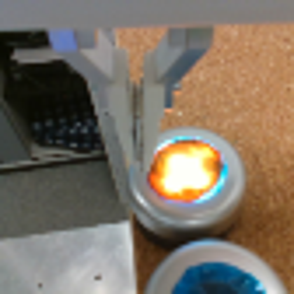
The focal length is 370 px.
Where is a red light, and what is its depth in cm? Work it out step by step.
Position in the image: (187, 169)
Endpoints: (152, 171), (218, 171)
Span in the image = 218 - 152 = 66 px
True span ≈ 3.7 cm
Distance from the camera = focal length · true span / span in the image = 370 · 3.7 / 66 = 20.7 cm
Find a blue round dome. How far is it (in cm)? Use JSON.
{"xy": [218, 278], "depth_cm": 16.4}
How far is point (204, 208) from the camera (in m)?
0.192
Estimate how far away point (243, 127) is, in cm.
26.7
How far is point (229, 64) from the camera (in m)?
0.306
